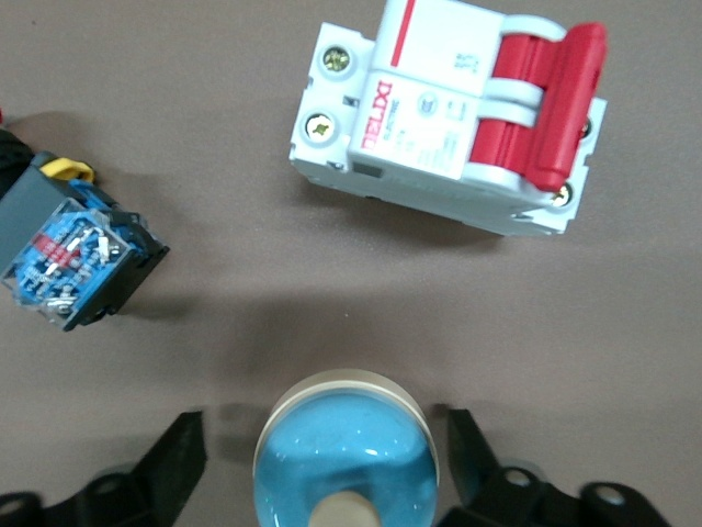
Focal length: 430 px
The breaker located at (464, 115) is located 12.4 centimetres from the end effector's fingertips.
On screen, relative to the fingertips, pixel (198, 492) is lower.
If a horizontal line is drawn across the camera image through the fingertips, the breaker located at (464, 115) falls above it.
